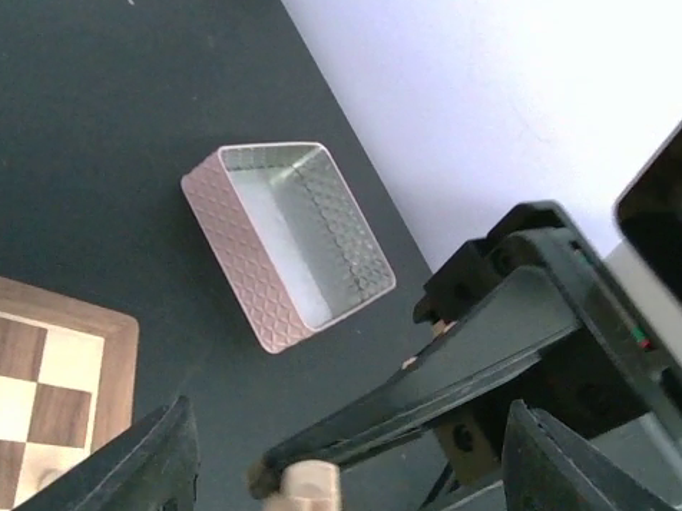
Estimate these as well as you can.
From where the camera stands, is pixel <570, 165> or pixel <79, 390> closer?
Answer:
pixel <79, 390>
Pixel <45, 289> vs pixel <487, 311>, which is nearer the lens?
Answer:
pixel <487, 311>
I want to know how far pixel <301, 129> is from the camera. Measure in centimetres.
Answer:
68.3
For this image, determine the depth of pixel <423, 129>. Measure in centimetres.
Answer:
79.3
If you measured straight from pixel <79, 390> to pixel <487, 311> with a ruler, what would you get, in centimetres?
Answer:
26.0
